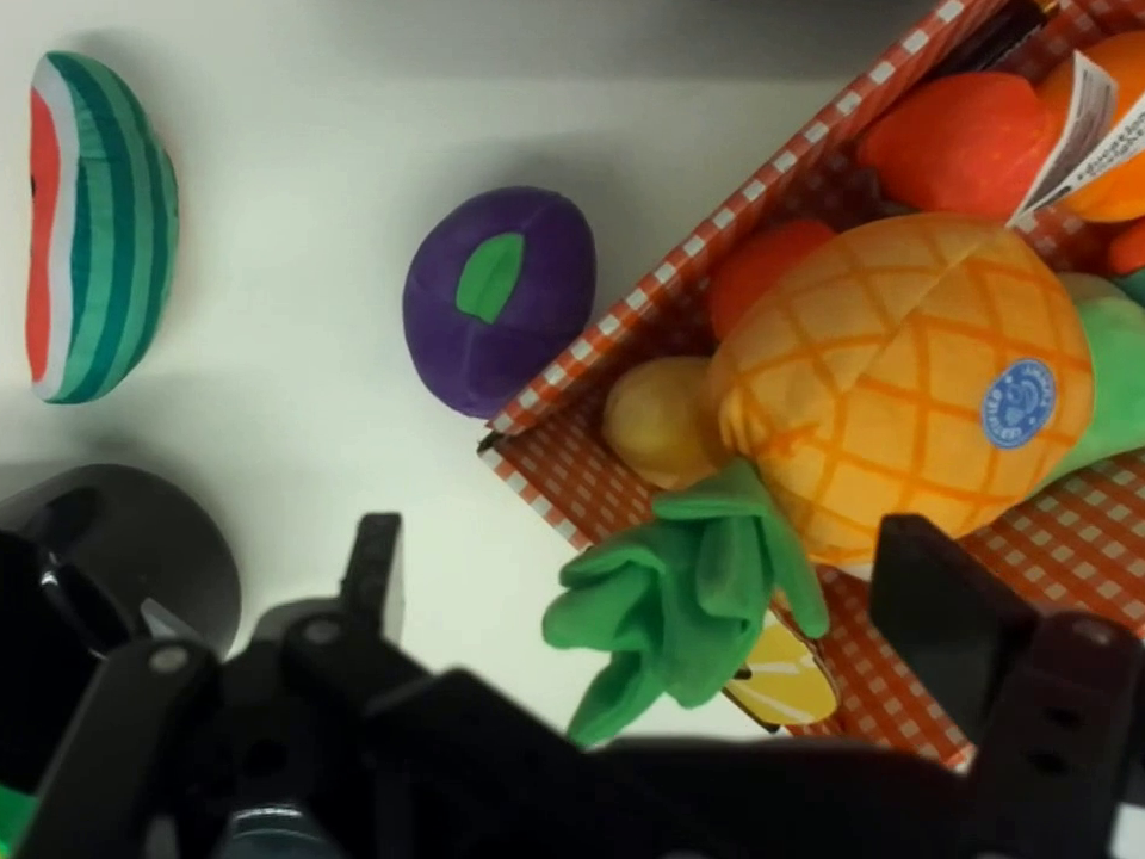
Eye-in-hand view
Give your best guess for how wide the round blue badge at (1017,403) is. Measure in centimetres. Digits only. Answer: 2.3
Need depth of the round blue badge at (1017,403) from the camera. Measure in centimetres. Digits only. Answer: 21.1
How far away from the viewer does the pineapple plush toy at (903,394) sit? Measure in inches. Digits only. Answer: 8.3
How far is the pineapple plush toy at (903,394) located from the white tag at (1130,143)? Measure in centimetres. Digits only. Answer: 8.3
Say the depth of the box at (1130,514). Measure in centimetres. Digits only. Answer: 27.2
